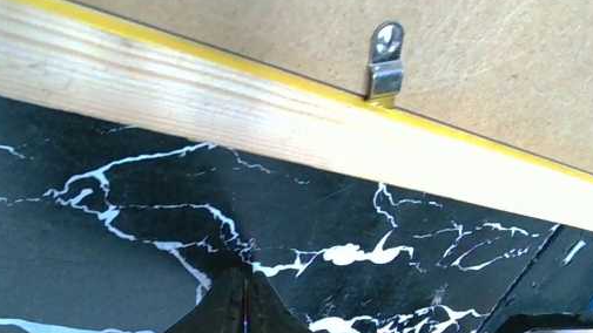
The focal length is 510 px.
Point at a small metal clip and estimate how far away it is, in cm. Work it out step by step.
Position in the image: (386, 70)
Edge pixels: (384, 105), (387, 21)
Apparent span = √((387 − 384)² + (105 − 21)²) = 84 px
True span ≈ 1.9 cm
Distance from the camera = focal length × true span ÷ apparent span = 510 × 1.9 ÷ 84 = 11.5 cm
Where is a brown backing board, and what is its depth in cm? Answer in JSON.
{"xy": [577, 28], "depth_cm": 12.3}
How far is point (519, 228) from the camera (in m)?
0.183
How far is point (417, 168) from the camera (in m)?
0.133
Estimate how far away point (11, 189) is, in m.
0.110
